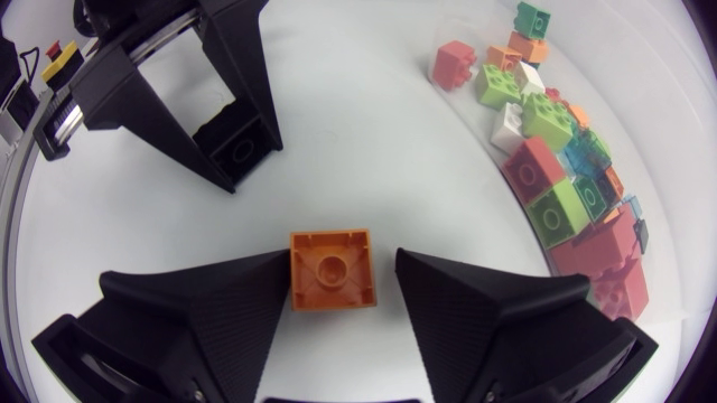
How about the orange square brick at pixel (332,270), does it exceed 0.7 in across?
yes
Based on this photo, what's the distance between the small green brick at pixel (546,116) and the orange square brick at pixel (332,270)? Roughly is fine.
roughly 5 in
